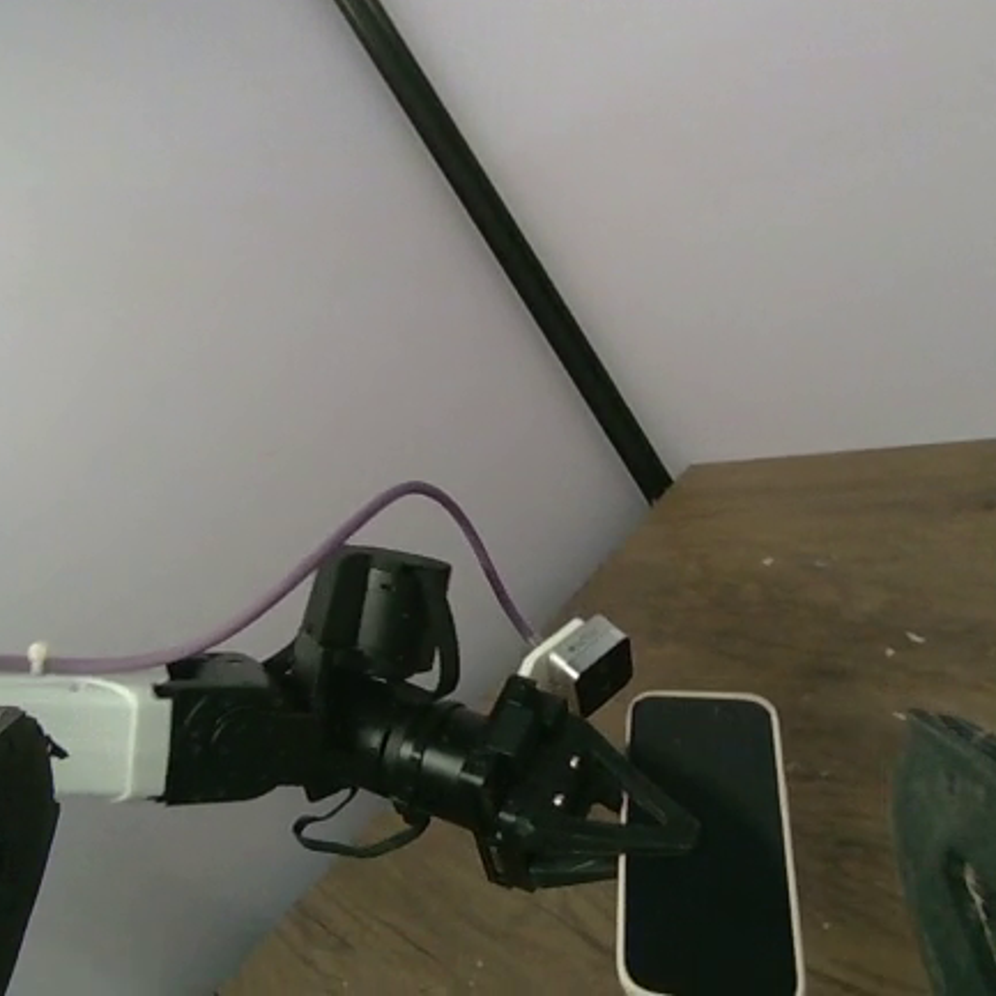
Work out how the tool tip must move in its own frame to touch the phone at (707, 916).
Right 10.5cm, down 27.7cm, forward 19.2cm.

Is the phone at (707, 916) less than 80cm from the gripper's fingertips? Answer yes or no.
Yes.

